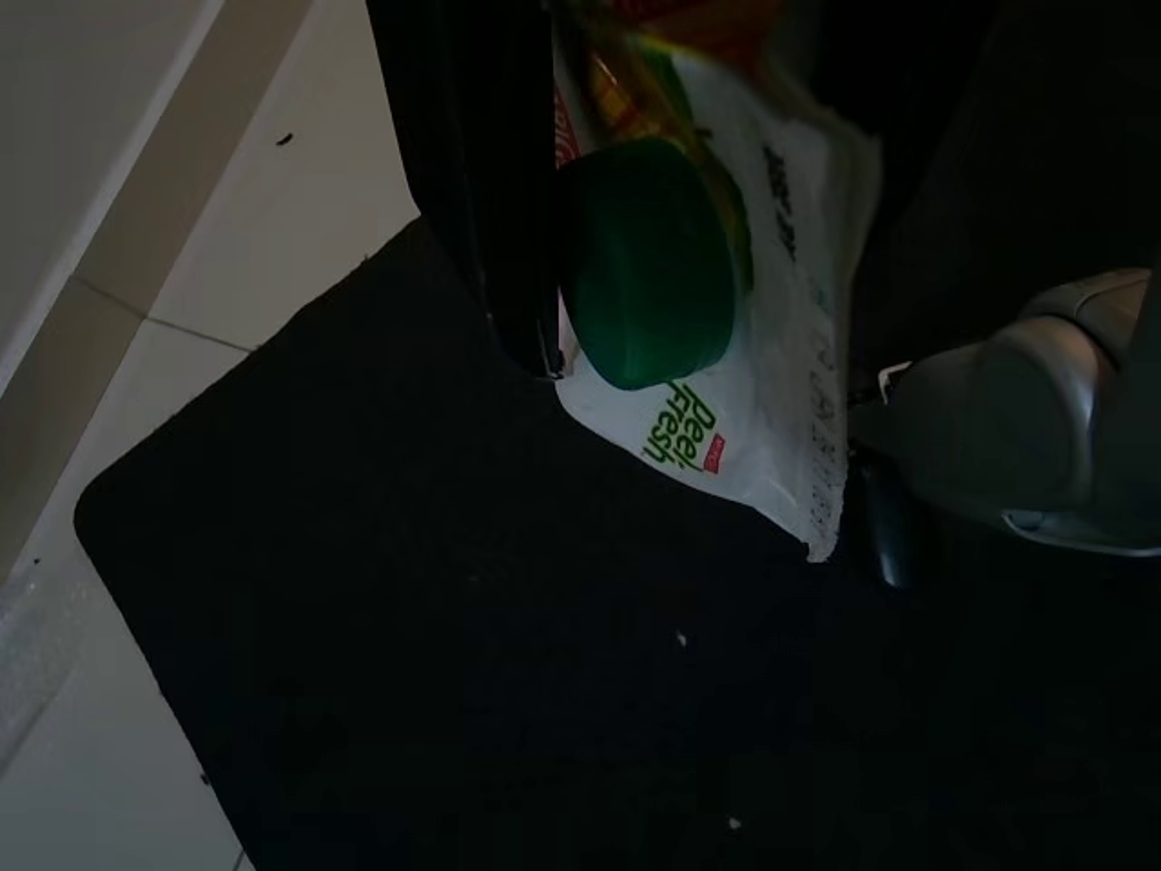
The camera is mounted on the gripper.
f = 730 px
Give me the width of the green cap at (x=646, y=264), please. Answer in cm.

Roughly 1.9 centimetres.

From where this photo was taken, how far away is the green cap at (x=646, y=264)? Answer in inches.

Roughly 3.0 inches.

